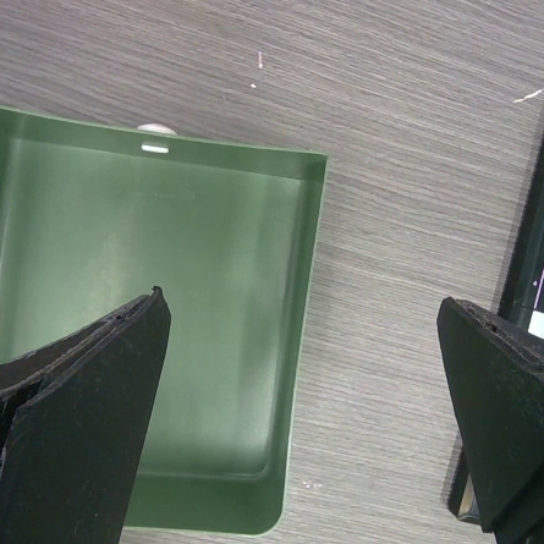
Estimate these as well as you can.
axial distance tip to the green tray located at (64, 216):
118 mm
